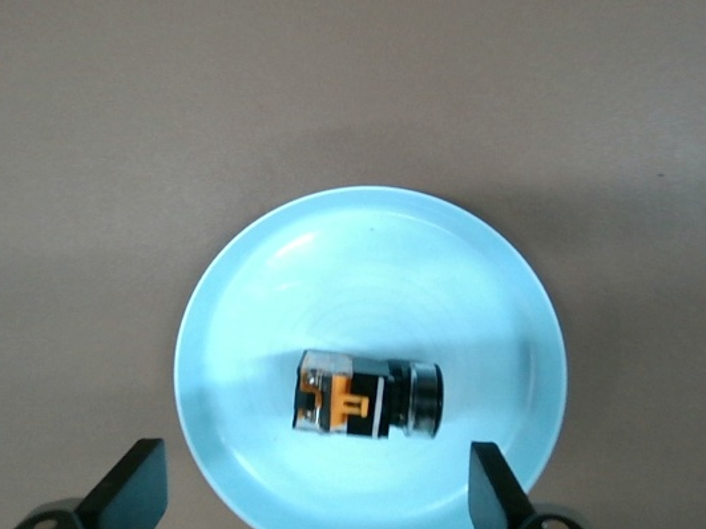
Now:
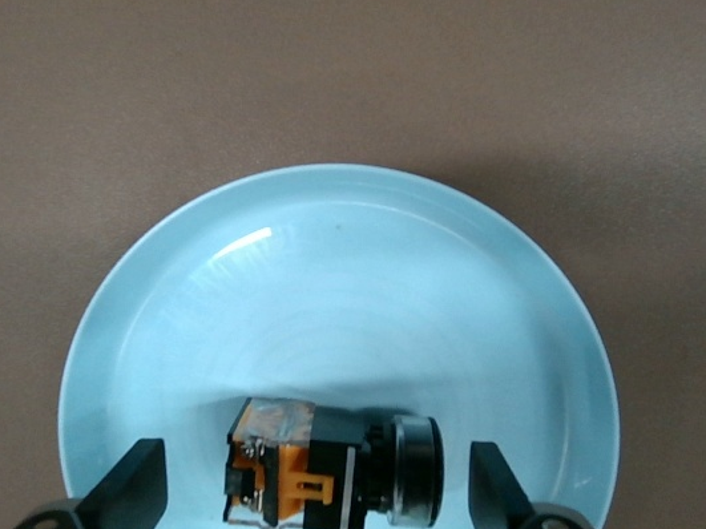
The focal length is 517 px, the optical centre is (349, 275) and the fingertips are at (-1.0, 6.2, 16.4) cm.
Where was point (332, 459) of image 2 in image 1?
[368, 386]
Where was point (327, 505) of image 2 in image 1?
[364, 417]
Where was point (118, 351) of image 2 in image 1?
[216, 316]
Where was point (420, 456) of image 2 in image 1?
[427, 388]
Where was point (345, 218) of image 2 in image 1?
[377, 223]
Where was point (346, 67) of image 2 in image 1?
[379, 117]
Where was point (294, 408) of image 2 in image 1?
[338, 357]
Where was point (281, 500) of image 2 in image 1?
[332, 413]
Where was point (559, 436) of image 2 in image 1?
[525, 383]
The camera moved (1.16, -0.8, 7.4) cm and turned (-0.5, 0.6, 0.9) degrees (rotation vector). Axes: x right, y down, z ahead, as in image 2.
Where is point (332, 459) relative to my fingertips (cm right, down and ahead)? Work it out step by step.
Match in image 1: (368, 386)
Lens distortion: small
Without the rotation = (368, 386) rotated by (0.5, -0.6, -0.9) degrees = (364, 381)
Disparity in y = 381 - 459 = -78 px
Pixels from centre = 381 - 275 = 106 px
Depth = (focal length * move down - pixels from centre * move ahead) / disparity = (517 * (-0.8) - 106 * 7.4) / (-78) = (-413.6 - 784.4) / (-78) = -1198 / (-78) = 15.4 cm
Right of the camera = (x - centre x) * depth / focal length = (332 - 349) * 15.4 / 517 = -0.5 cm
Down from the camera = (y - centre y) * depth / focal length = (459 - 275) * 15.4 / 517 = 5.5 cm
From the fingertips = (right, down, depth) - fingertips = (-0.5, 5.5, 15.4) - (-1.0, 6.2, 16.4) = (0.5, -0.7, -1.0) cm
Between the fingers? yes
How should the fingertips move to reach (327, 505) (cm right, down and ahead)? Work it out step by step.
Match in image 1: (364, 417)
Lens distortion: small
Without the rotation = (364, 417) rotated by (0.5, -0.6, -0.9) degrees = (361, 412)
Disparity in y = 412 - 505 = -93 px
Pixels from centre = 412 - 275 = 137 px
Depth = (focal length * move down - pixels from centre * move ahead) / disparity = (517 * (-0.8) - 137 * 7.4) / (-93) = (-413.6 - 1013.8) / (-93) = -1427.4 / (-93) = 15.3 cm
Right of the camera = (x - centre x) * depth / focal length = (327 - 349) * 15.3 / 517 = -0.7 cm
Down from the camera = (y - centre y) * depth / focal length = (505 - 275) * 15.3 / 517 = 6.8 cm
From the fingertips = (right, down, depth) - fingertips = (-0.7, 6.8, 15.3) - (-1.0, 6.2, 16.4) = (0.3, 0.6, -1.1) cm
Between the fingers? yes
